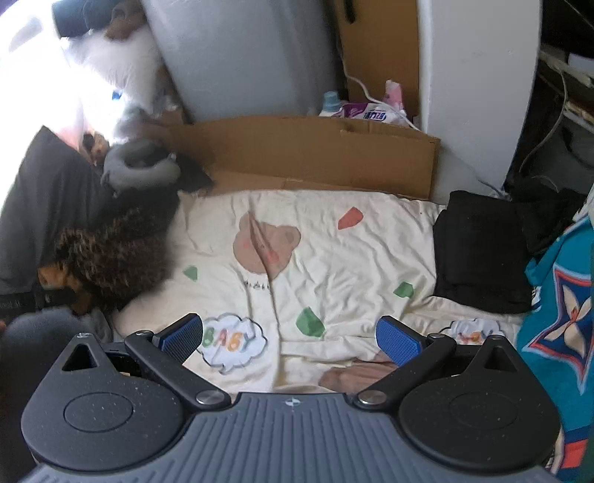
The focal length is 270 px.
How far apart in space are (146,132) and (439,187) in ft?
3.286

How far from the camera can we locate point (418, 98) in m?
0.735

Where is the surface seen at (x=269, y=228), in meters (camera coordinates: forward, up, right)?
(0.738, 0.067, -0.063)

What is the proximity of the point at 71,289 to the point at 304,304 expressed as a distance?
612 millimetres

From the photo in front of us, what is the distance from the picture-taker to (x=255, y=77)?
66.3cm

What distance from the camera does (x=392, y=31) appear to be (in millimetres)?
597

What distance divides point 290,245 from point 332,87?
1.843ft

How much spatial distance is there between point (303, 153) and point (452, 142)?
1.349 feet

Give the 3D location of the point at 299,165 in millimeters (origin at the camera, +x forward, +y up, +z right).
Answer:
(794, 262, 20)

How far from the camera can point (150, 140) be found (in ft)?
2.870

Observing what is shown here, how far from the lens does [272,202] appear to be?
0.790 m

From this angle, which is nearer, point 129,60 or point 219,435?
point 219,435

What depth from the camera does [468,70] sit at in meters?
0.374

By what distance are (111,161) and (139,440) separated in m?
0.992

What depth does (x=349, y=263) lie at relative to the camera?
0.628 metres

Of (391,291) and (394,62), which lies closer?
(391,291)

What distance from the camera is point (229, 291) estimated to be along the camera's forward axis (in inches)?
25.71

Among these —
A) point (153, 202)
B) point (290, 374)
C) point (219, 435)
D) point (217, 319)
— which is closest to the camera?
point (219, 435)

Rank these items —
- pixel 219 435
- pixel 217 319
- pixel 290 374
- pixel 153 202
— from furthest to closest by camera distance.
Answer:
pixel 153 202 → pixel 217 319 → pixel 290 374 → pixel 219 435

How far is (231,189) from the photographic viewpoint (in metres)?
0.893

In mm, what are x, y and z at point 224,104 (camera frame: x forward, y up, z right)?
(762, 472, -218)

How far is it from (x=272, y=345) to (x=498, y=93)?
723 mm

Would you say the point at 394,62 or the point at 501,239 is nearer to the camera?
the point at 501,239
